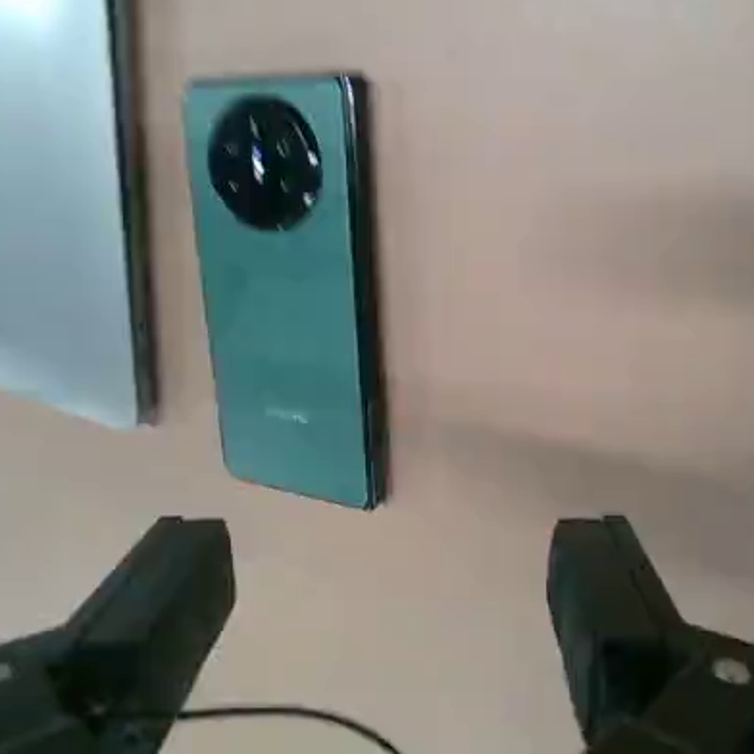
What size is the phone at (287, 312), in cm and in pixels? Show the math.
Physical span ≈ 15.1 cm
Edge pixels: (275, 76), (298, 495)
Span in pixels = √((298 - 275)² + (495 - 76)²) = 420 px
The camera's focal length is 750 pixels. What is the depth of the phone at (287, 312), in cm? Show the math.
Depth = focal length · physical span / span in pixels = 750 · 15.1 / 420 = 27.0 cm
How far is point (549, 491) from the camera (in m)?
0.246
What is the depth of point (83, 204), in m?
0.291
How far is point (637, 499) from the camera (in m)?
0.234
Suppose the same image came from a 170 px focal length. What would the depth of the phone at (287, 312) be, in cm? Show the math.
Depth = focal length · physical span / span in pixels = 170 · 15.1 / 420 = 6.1 cm
